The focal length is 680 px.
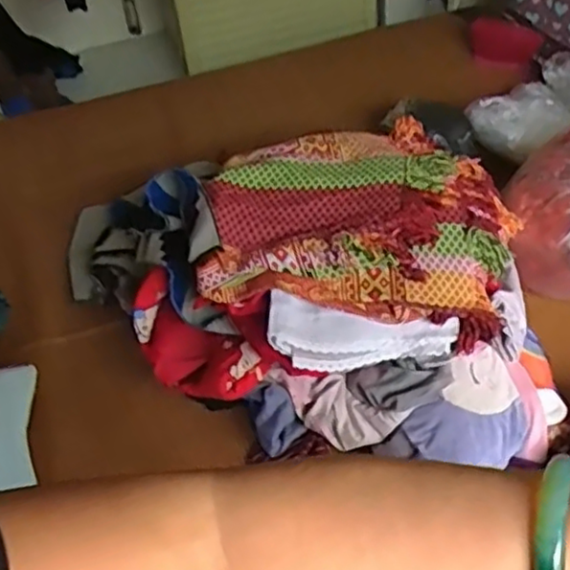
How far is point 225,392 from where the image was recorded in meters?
1.017

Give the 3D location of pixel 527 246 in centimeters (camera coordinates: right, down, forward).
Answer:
(41.9, -6.6, 117.8)

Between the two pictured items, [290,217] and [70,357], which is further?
[70,357]

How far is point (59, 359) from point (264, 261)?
56.1 centimetres

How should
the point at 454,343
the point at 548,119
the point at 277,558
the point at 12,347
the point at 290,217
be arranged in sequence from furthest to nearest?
the point at 548,119
the point at 12,347
the point at 290,217
the point at 454,343
the point at 277,558

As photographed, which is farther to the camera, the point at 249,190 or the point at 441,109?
the point at 441,109

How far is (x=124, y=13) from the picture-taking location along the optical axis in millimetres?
2717

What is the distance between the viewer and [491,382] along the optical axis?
98.6 cm

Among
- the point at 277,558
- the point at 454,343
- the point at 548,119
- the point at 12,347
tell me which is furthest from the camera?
the point at 548,119

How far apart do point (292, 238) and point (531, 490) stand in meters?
0.757

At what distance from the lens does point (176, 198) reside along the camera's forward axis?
117.9 centimetres

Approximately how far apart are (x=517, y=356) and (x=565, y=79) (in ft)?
3.261

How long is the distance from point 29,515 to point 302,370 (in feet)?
2.289

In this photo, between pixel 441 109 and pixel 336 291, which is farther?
pixel 441 109

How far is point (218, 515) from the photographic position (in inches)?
11.38

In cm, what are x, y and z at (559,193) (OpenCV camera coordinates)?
(46.4, -15.4, 114.9)

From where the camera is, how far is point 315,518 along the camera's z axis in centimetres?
28.6

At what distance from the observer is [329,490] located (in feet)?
0.967

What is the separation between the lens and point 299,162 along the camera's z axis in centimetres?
111.3

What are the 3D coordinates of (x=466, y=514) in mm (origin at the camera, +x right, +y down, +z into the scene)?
(74, 94, 277)

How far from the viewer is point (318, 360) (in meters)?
0.938

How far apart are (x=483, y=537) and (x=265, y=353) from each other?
29.89 inches
